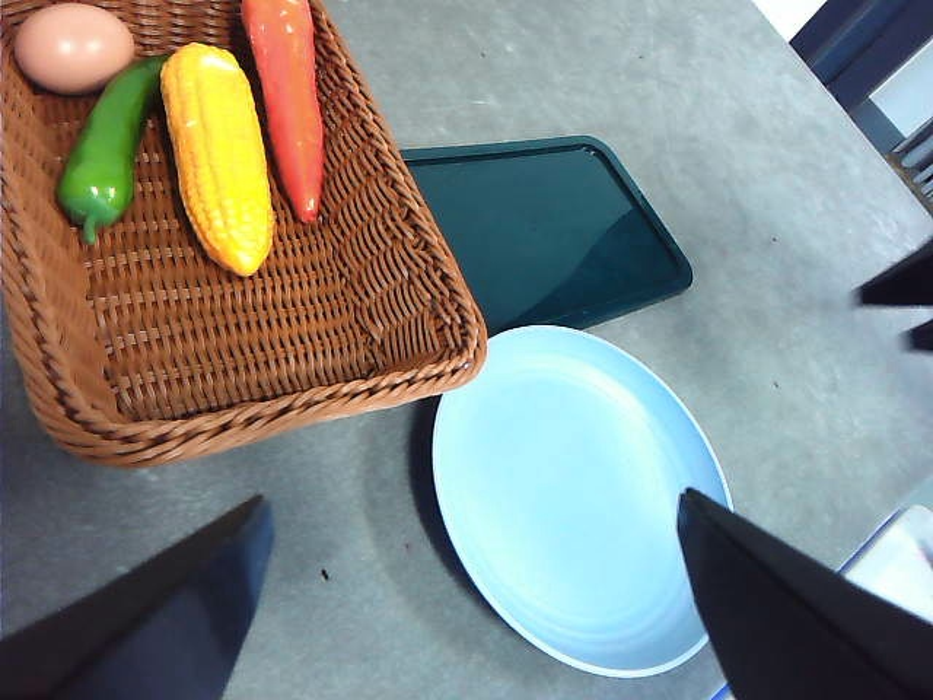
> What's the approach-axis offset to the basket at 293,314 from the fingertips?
around 236 millimetres
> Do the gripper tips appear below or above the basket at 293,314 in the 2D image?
below
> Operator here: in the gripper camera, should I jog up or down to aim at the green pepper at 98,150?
up
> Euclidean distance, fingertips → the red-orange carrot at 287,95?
around 329 millimetres
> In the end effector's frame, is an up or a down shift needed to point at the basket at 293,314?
down
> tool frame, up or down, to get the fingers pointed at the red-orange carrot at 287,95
up
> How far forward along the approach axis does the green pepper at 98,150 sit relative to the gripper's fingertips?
around 226 millimetres
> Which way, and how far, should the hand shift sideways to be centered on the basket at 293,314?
left by 100 millimetres
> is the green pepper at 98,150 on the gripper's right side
no
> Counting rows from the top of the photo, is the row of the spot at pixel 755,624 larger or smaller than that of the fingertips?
larger
